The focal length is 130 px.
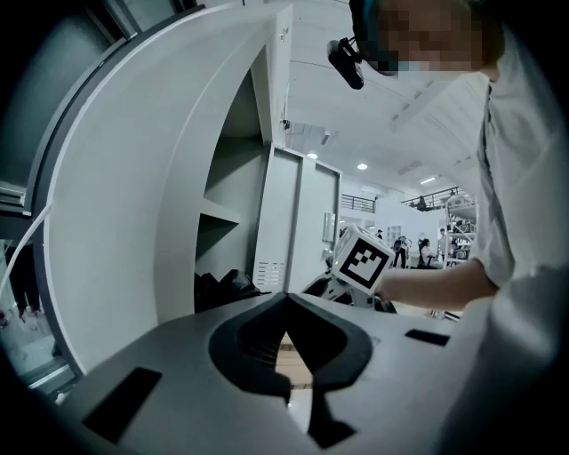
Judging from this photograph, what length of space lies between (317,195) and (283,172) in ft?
0.42

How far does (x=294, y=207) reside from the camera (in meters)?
0.36

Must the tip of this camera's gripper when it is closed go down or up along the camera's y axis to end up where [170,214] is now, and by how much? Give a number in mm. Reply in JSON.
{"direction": "up", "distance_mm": 59}

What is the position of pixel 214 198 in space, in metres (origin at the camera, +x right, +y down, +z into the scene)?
(-0.190, -0.079, 0.337)

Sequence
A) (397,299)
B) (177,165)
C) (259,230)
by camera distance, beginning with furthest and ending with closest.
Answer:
(259,230), (397,299), (177,165)

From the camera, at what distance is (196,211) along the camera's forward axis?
69mm

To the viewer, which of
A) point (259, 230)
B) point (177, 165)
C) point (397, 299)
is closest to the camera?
point (177, 165)

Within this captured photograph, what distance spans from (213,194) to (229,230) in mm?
112

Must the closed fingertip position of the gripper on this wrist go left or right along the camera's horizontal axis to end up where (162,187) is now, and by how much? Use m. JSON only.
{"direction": "left", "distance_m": 0.058}

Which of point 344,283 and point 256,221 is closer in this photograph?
point 344,283

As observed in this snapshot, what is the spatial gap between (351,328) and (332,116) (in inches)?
92.00

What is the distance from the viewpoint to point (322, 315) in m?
0.07

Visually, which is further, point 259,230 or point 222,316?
point 259,230

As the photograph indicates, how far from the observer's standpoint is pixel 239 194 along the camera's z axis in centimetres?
33.9

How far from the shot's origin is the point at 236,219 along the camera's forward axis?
12.25 inches

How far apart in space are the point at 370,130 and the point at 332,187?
2144 mm

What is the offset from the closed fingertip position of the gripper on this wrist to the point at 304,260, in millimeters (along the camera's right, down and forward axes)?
(49, 41, 264)

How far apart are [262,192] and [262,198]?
0.70 inches

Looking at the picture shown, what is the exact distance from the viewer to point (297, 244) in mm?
359

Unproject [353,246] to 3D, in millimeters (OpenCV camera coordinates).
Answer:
(88, 24, 161)

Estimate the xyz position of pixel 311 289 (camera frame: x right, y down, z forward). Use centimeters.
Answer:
(5.1, 11.8, 23.9)

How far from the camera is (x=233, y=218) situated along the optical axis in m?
0.28

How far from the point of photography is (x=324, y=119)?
1.60 m

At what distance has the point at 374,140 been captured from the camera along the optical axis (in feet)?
5.54

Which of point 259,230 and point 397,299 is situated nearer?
point 397,299

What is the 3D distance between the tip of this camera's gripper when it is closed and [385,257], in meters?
0.13

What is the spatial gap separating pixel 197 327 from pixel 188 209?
0.196 ft
